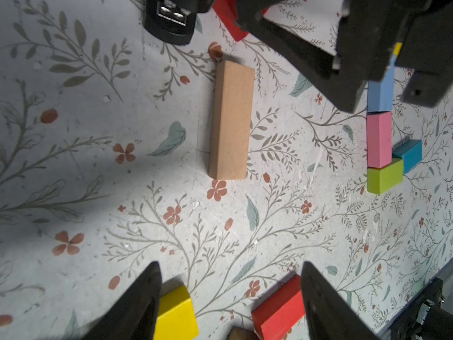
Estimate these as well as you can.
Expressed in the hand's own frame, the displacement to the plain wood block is 0.1 cm right, 4.5 cm up and 7.3 cm forward.
